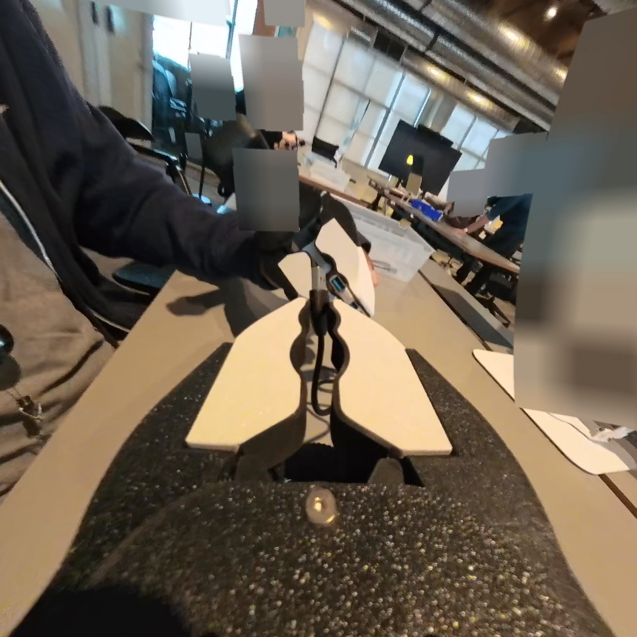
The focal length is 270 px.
Distance, the table at (406,320) to the surface at (502,49)?
5.6 m

Tell me if the table at (406,320) is beyond 1 m from the camera. Write 1 for yes and 0 for no.
0

Not the pixel distance, the real one: how far is the surface at (54,222) from the surface at (411,220)?
3.8 m

Nearer to camera: the surface at (411,220), or the surface at (54,222)?
The surface at (54,222)

Give me the range from the camera to the surface at (225,42).
4.4 m

Need depth of the surface at (502,49) from the camera.
3.8 m

Along the viewing direction, how far away is the surface at (234,249)?
0.3 m

depth check: the surface at (381,378) vs the surface at (194,36), which is farther
The surface at (194,36)

